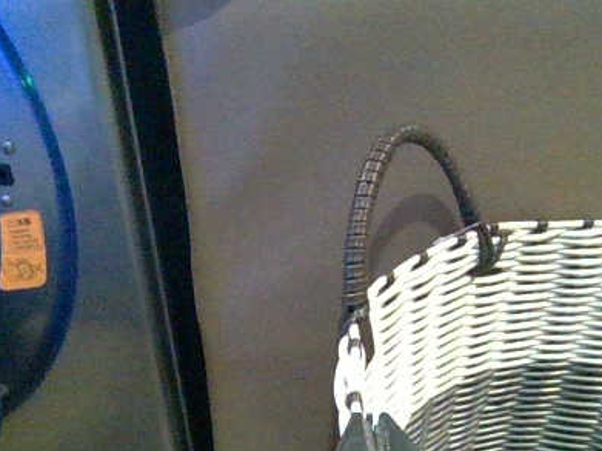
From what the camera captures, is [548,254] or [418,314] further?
[548,254]

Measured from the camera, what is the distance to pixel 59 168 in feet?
1.342

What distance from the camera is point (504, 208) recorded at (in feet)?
1.408

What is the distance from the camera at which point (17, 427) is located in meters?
0.510

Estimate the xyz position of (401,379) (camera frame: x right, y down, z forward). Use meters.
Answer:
(0.063, 0.097, 0.379)

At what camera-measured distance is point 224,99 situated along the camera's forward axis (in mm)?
407

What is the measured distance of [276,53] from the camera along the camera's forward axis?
39.3 cm

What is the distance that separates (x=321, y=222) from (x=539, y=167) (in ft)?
0.500

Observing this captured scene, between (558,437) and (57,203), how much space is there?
439 millimetres

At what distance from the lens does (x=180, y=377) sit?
504mm

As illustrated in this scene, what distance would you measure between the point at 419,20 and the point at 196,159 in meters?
0.168

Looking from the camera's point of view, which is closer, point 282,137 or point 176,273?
point 282,137

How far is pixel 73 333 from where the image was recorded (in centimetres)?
46.4

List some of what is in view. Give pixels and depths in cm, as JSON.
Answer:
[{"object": "wicker basket", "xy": [582, 331], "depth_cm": 46.1}]

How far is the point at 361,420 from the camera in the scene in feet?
0.306

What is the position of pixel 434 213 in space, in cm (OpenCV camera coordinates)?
(9.4, -0.8, 43.4)

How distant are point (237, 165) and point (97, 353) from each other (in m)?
0.187
